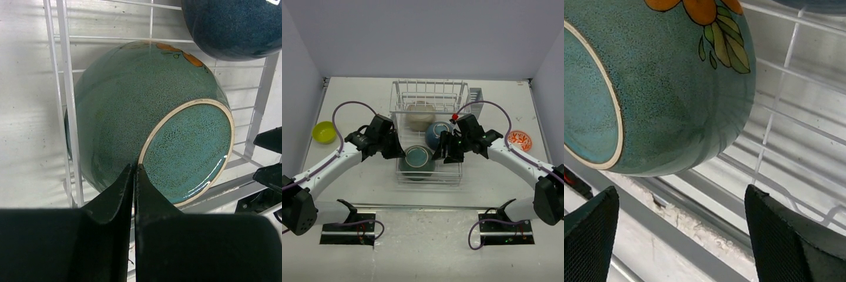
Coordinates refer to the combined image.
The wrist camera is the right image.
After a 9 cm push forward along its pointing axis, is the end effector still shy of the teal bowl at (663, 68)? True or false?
False.
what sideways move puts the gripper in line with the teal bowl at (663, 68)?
Left 0.9 cm.
